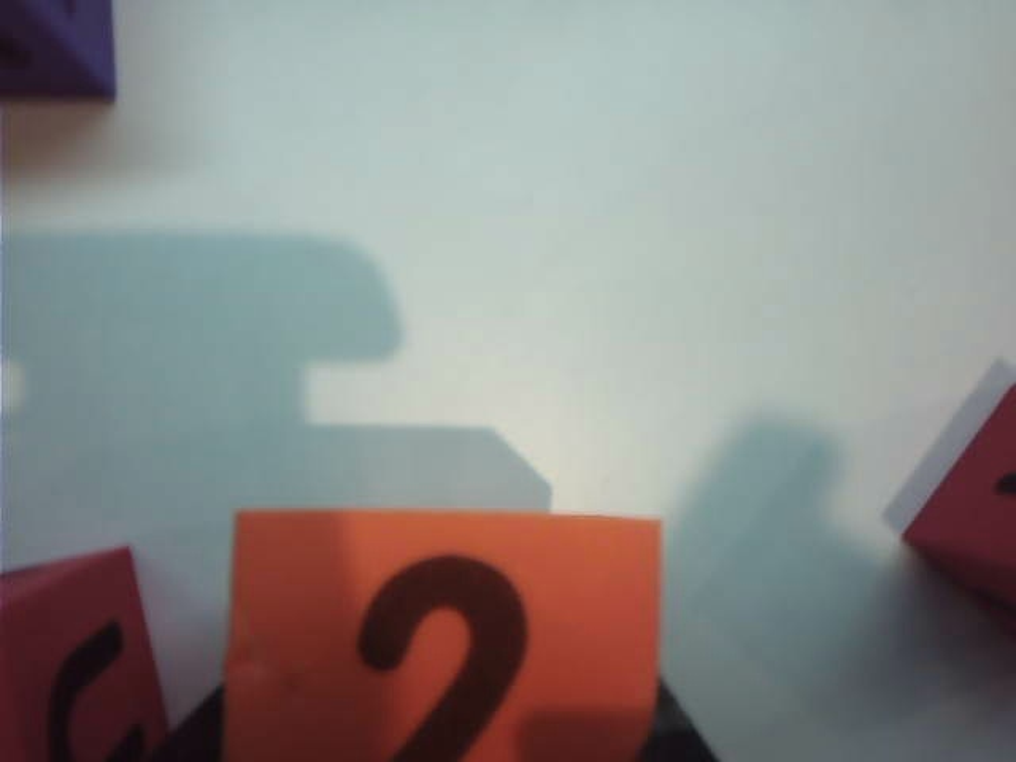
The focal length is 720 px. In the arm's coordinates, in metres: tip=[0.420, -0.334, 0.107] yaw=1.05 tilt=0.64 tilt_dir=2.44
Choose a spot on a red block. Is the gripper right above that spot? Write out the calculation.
Red block: pixel (80, 681)
Where the gripper would land: (451, 671)
Error right in the image ≈ -0.056 m
Error up in the image ≈ -0.008 m
Image right, in the arm's axes = (cos(yaw), sin(yaw)) = (cos(1.05), sin(1.05)) = (0.498, 0.867)
Image up, in the arm's axes = (-sin(yaw), cos(yaw)) = (-0.867, 0.498)
Move = error right × image right + error up × image up = -0.056 × (0.498, 0.867) + (-0.008) × (-0.867, 0.498) = (-0.021, -0.053) m
Target = tip + move = (0.420, -0.334) + (-0.021, -0.053) = (0.399, -0.387) m
Length of the move = √((-0.021)² + (-0.053)²) = 0.057 m
Lined up (within 0.02 m)? 0.057 ≥ 0.02, so no
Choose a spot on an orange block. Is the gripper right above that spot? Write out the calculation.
Orange block: pixel (407, 635)
Where the gripper would land: (451, 671)
Error right in the image ≈ -0.005 m
Error up in the image ≈ 0.007 m
Image right, in the arm's axes = (cos(yaw), sin(yaw)) = (cos(1.05), sin(1.05)) = (0.498, 0.867)
Image up, in the arm's axes = (-sin(yaw), cos(yaw)) = (-0.867, 0.498)
Move = error right × image right + error up × image up = -0.005 × (0.498, 0.867) + 0.007 × (-0.867, 0.498) = (-0.009, -0.001) m
Target = tip + move = (0.420, -0.334) + (-0.009, -0.001) = (0.411, -0.335) m
Length of the move = √((-0.009)² + (-0.001)²) = 0.009 m
Lined up (within 0.02 m)? 0.009 < 0.02, so yes
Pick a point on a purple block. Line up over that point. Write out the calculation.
Purple block: pixel (54, 40)
Where the gripper would land: (451, 671)
Error right in the image ≈ -0.071 m
Error up in the image ≈ 0.098 m
Image right, in the arm's axes = (cos(yaw), sin(yaw)) = (cos(1.05), sin(1.05)) = (0.498, 0.867)
Image up, in the arm's axes = (-sin(yaw), cos(yaw)) = (-0.867, 0.498)
Move = error right × image right + error up × image up = -0.071 × (0.498, 0.867) + 0.098 × (-0.867, 0.498) = (-0.120, -0.013) m
Target = tip + move = (0.420, -0.334) + (-0.120, -0.013) = (0.300, -0.347) m
Length of the move = √((-0.120)² + (-0.013)²) = 0.121 m
Lined up before moving (within 0.02 m)? 0.121 ≥ 0.02, so no
